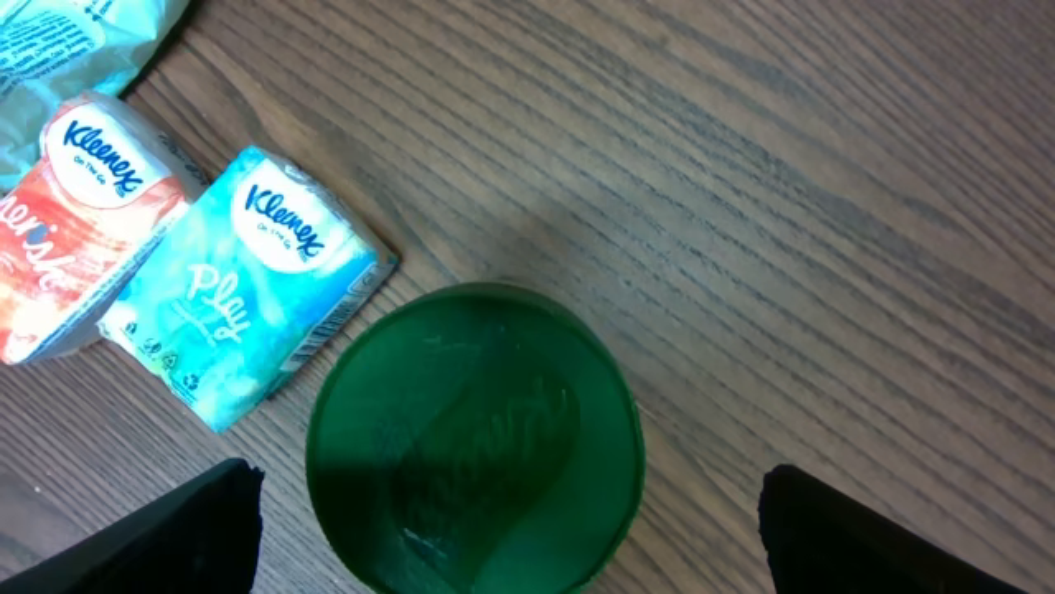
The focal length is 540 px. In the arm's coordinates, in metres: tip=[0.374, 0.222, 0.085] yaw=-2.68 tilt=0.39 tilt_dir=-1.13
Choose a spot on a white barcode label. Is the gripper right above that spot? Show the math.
White barcode label: at (371, 279)
Where the gripper would land: (521, 477)
Offset right in the picture ≈ -0.047 m
Offset up in the picture ≈ 0.037 m
Picture right, in the arm's axes = (cos(yaw), sin(yaw)) = (cos(-2.68), sin(-2.68)) = (-0.895, -0.445)
Picture up, in the arm's axes = (-sin(yaw), cos(yaw)) = (0.445, -0.895)
Move = offset right × picture right + offset up × picture up = -0.047 × (-0.895, -0.445) + 0.037 × (0.445, -0.895) = (0.059, -0.012) m
New position = tip + move = (0.374, 0.222) + (0.059, -0.012) = (0.433, 0.210) m
Distance to move = √(0.059² + (-0.012)²) = 0.060 m
Lined up (within 0.02 m)? 0.060 ≥ 0.02, so no
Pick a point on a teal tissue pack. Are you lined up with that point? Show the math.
Teal tissue pack: at (269, 264)
Where the gripper would land: (521, 477)
Offset right in the picture ≈ -0.076 m
Offset up in the picture ≈ 0.041 m
Picture right, in the arm's axes = (cos(yaw), sin(yaw)) = (cos(-2.68), sin(-2.68)) = (-0.895, -0.445)
Picture up, in the arm's axes = (-sin(yaw), cos(yaw)) = (0.445, -0.895)
Move = offset right × picture right + offset up × picture up = -0.076 × (-0.895, -0.445) + 0.041 × (0.445, -0.895) = (0.086, -0.003) m
New position = tip + move = (0.374, 0.222) + (0.086, -0.003) = (0.460, 0.219) m
Distance to move = √(0.086² + (-0.003)²) = 0.086 m
Lined up (within 0.02 m)? 0.086 ≥ 0.02, so no
